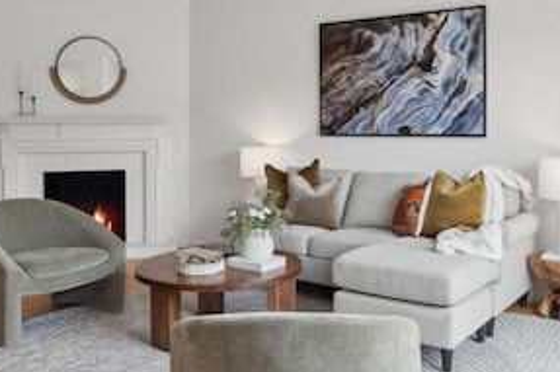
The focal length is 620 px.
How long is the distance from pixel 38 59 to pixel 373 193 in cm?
326

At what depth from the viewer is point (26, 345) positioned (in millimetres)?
3558

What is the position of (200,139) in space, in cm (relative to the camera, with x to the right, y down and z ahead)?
(-74, -46, 590)

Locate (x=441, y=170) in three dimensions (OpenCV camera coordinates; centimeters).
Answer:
(118, -12, 447)

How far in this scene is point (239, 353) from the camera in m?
1.66

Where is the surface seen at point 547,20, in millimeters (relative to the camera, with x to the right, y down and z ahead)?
(1785, -1105, 3954)

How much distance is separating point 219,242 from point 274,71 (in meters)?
1.61

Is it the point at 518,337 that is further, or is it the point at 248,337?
the point at 518,337

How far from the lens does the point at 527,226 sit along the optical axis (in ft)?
12.6

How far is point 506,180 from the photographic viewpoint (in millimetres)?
3952

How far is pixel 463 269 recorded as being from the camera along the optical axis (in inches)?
121

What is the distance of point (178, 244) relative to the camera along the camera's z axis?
238 inches

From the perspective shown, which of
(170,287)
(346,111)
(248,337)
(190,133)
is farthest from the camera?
(190,133)

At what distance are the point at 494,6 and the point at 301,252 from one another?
2.16 metres

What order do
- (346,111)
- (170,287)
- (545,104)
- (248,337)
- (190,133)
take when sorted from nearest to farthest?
(248,337)
(170,287)
(545,104)
(346,111)
(190,133)

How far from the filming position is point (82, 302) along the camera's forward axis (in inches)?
166

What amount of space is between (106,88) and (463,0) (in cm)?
326

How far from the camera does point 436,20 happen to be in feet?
14.4

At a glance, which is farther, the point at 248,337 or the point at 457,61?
the point at 457,61

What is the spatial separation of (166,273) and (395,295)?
48.4 inches

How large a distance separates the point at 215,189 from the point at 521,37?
119 inches

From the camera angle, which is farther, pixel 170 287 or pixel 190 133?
pixel 190 133

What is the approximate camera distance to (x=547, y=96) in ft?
13.1
